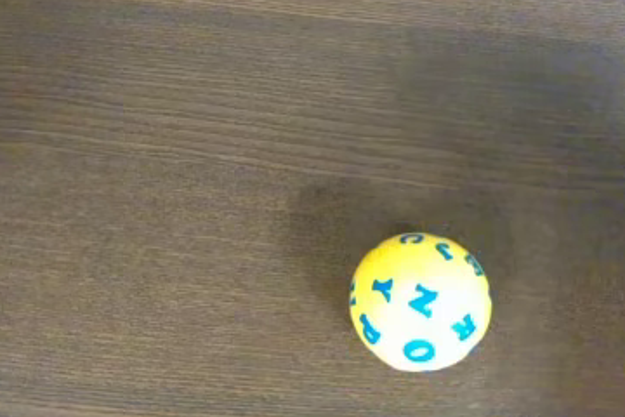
Operator: What's the actual width across the yellow ball in inches?
Robot: 2.4 inches
Operator: depth of the yellow ball
Report lengths in inches.
Robot: 9.6 inches
